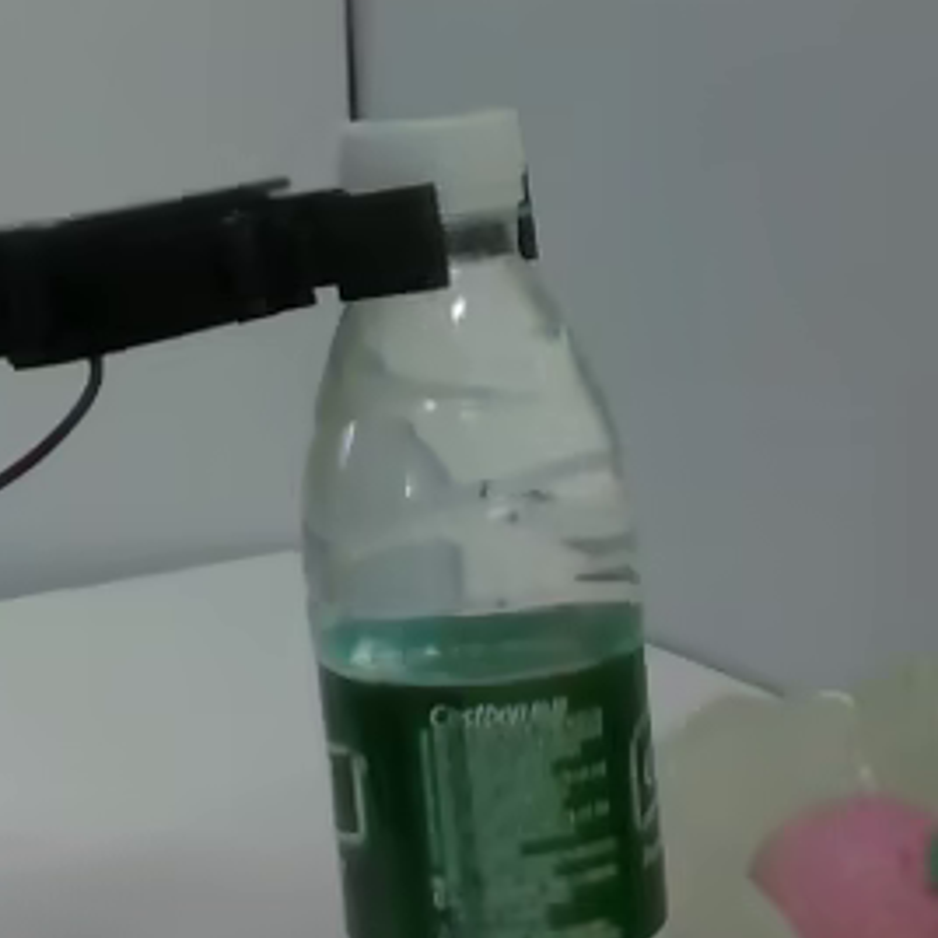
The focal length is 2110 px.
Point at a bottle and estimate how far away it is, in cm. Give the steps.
Pixel: (474, 582)
Edge pixels: (316, 635), (640, 600)
Apparent size = sqrt((640 - 316)^2 + (635 - 600)^2) = 326 px
Physical size ≈ 6.2 cm
Distance from the camera = focal length * physical size / apparent size = 2110 * 6.2 / 326 = 40.1 cm
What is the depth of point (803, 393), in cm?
74.4
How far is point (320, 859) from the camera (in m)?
0.647
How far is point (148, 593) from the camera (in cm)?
95.3
